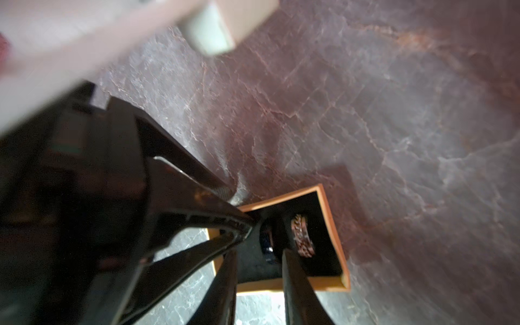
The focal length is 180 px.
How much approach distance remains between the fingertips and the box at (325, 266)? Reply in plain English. The gripper's remaining advance to be level with the box at (325, 266) is 0.5 centimetres.
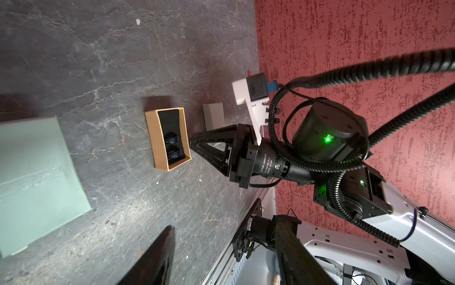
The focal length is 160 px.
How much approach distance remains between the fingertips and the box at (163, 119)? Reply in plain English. The gripper's remaining advance to be level with the box at (163, 119) is 15.1 centimetres.
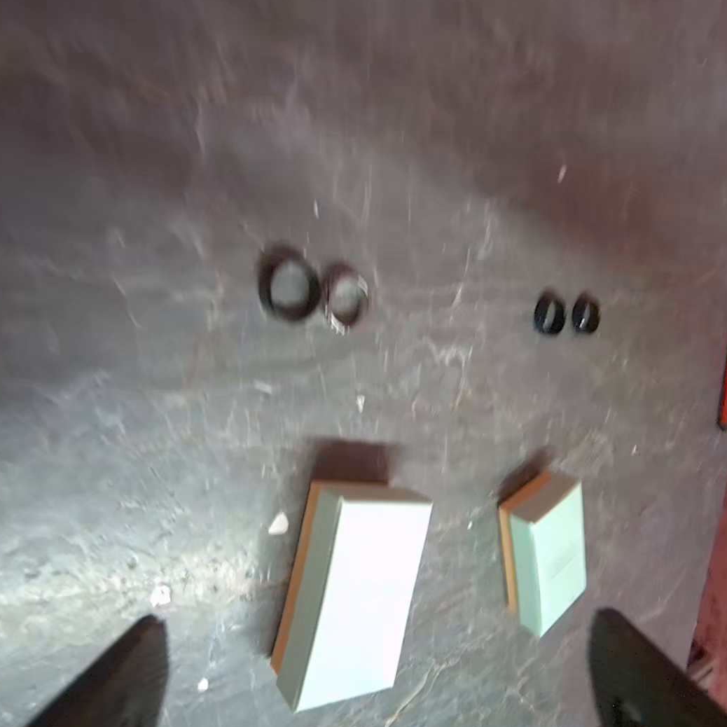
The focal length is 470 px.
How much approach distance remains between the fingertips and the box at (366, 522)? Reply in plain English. The gripper's remaining advance to be level with the box at (366, 522) is 7.9 centimetres.
